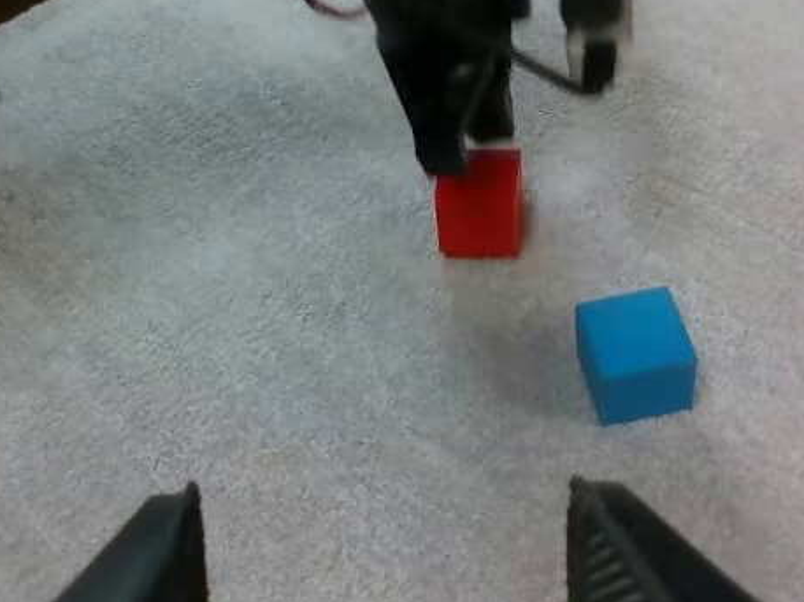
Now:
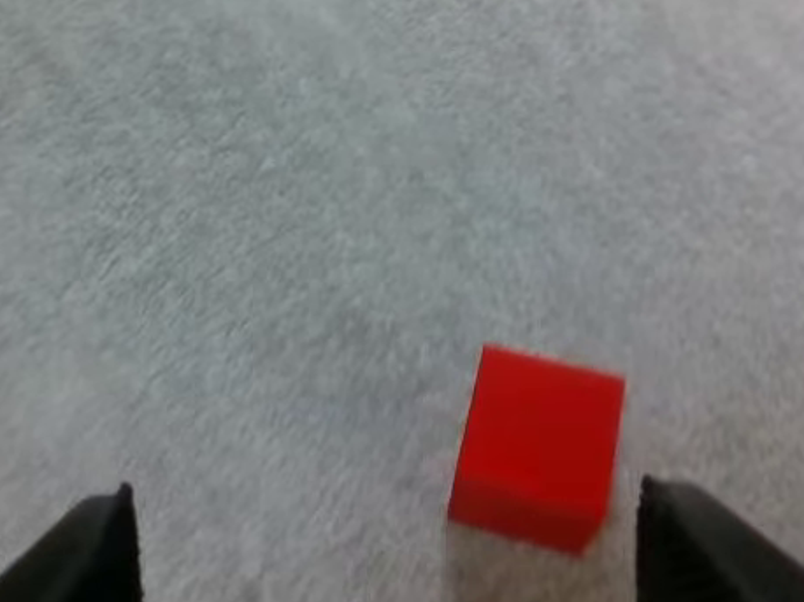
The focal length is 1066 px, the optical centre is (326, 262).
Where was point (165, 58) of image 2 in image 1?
[246, 89]
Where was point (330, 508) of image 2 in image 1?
[376, 270]
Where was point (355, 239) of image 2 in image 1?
[370, 151]
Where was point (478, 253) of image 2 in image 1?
hidden
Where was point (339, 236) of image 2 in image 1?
[361, 151]
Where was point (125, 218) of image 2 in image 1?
[237, 165]
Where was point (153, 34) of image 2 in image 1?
[237, 79]
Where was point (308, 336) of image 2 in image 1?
[351, 199]
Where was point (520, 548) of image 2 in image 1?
[485, 268]
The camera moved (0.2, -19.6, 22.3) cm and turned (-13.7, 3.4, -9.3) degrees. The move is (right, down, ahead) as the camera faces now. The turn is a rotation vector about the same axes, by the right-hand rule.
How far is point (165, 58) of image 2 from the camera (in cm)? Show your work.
Match in image 1: (246, 89)
Lens distortion: small
Without the rotation = (246, 89) rotated by (13.7, -3.4, 9.3) degrees = (227, -207)
Disparity in y = -207 − 58 = -265 px
Pixels from centre = -207 − 262 = -469 px
Depth = (focal length × move down − pixels from centre × move ahead) ÷ disparity = (1066 × (-19.6) − (-469) × 22.3) ÷ (-265) = (-20893.6 − (-10458.7)) ÷ (-265) = -10434.9 ÷ (-265) = 39.4 cm
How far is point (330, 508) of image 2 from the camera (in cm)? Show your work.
Match in image 1: (376, 270)
Lens distortion: small
Without the rotation = (376, 270) rotated by (13.7, -3.4, 9.3) degrees = (332, 15)
Disparity in y = 15 − 508 = -493 px
Pixels from centre = 15 − 262 = -247 px
Depth = (focal length × move down − pixels from centre × move ahead) ÷ disparity = (1066 × (-19.6) − (-247) × 22.3) ÷ (-493) = (-20893.6 − (-5508.1)) ÷ (-493) = -15385.5 ÷ (-493) = 31.2 cm
